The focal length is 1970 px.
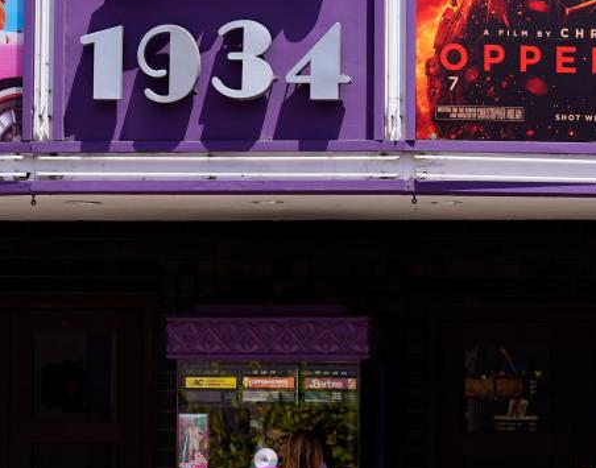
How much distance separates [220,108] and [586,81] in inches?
75.2

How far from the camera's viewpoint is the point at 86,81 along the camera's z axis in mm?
10402

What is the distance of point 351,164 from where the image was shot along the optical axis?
33.7 ft

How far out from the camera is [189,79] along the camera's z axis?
10.3m

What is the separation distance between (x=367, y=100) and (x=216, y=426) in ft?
7.26

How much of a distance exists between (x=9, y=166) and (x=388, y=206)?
2.11 m

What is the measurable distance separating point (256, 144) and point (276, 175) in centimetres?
19

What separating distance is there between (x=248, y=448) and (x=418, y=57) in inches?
99.5

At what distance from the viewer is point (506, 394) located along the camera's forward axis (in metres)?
11.9

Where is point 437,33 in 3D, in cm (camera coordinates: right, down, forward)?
(72, -104, 1031)

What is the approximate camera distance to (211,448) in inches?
444

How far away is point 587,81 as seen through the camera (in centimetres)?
1034

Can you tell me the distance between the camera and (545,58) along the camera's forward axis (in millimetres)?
10338

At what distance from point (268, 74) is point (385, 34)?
64 centimetres

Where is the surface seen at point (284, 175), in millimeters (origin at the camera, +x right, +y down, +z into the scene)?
(-73, -302, 10278)

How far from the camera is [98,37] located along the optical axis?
10370 mm

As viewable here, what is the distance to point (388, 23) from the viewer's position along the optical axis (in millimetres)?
10298

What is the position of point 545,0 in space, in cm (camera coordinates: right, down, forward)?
(129, -122, 1035)
